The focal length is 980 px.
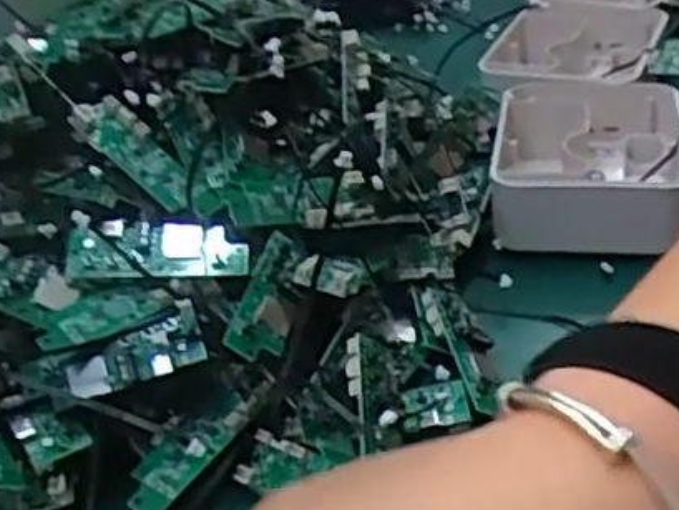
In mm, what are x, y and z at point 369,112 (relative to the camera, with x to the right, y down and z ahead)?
(15, -73, 505)

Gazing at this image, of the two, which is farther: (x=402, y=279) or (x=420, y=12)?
(x=420, y=12)

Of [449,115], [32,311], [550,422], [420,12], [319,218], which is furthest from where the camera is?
[420,12]

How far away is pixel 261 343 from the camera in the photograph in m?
0.38

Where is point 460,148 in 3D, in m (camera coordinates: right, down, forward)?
(0.067, -0.059, 0.540)

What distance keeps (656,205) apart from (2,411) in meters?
0.30

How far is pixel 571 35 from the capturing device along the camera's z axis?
0.64 m

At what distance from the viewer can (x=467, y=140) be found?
21.21 inches

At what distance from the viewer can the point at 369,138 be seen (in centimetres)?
49.4

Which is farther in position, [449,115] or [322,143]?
[449,115]

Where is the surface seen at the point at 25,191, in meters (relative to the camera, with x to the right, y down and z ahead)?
(-0.134, -0.027, 0.426)

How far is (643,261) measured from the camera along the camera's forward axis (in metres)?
0.47

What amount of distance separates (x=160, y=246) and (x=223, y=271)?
0.093 ft

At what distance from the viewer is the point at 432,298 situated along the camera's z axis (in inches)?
17.09

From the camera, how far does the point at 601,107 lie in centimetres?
55.5

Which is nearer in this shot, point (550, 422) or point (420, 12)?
point (550, 422)

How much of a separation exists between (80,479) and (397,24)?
0.50 meters

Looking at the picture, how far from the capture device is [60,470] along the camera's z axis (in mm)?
373

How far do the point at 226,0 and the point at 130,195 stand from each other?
11.7cm

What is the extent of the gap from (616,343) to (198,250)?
7.87 inches

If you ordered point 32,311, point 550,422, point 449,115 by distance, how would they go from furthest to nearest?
point 449,115 > point 32,311 > point 550,422

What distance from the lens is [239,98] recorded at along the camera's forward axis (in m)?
0.45
